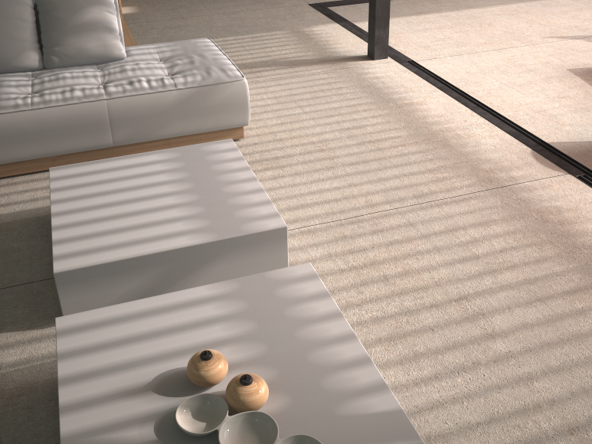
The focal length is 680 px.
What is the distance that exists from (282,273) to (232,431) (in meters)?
0.72

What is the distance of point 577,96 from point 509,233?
1924 mm

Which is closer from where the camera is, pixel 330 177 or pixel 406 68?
pixel 330 177

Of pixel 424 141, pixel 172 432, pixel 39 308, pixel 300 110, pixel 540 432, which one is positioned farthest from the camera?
pixel 300 110

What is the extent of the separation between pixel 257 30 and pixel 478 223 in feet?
11.6

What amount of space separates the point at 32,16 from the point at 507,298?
308cm

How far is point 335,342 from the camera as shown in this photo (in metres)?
2.14

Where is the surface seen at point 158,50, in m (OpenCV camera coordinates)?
(-0.89, -1.11, 4.29)

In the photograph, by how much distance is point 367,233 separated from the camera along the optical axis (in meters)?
3.11

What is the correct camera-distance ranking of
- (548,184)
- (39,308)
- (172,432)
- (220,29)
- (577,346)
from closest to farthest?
(172,432), (577,346), (39,308), (548,184), (220,29)

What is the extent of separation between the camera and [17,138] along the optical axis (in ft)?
11.5

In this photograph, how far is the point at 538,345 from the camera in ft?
8.12

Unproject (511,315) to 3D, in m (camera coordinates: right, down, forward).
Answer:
(0.81, 0.35, 2.62)

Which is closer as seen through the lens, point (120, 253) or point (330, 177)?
point (120, 253)

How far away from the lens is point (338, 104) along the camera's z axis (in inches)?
175

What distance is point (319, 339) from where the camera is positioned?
215cm

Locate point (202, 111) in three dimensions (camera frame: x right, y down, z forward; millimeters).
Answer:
(-527, -624, 3774)

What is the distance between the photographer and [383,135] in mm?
4016

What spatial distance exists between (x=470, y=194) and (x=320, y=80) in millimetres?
1828

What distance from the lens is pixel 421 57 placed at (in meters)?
5.32

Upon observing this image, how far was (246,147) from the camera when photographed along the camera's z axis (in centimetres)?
392

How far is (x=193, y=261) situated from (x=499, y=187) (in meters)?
1.67

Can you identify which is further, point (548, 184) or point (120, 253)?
point (548, 184)
